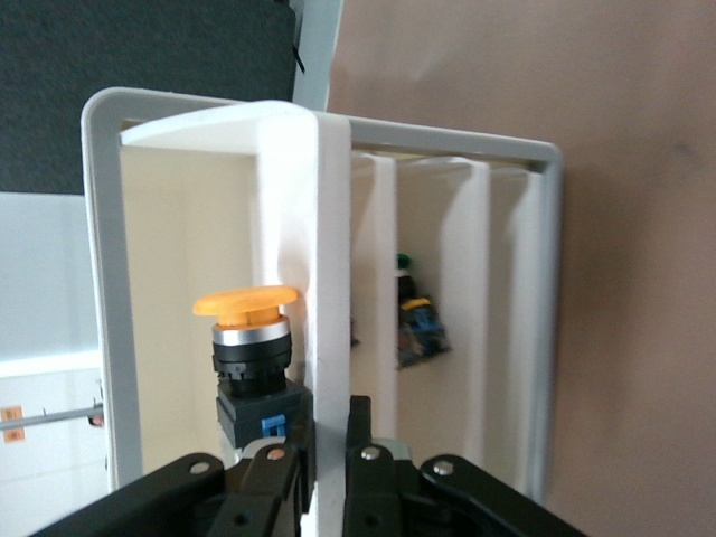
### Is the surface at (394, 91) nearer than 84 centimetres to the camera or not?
Yes

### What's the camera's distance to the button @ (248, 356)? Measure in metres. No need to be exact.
0.15 metres

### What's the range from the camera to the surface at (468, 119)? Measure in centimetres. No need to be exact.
40 centimetres

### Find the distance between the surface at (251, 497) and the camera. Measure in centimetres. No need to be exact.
9 centimetres

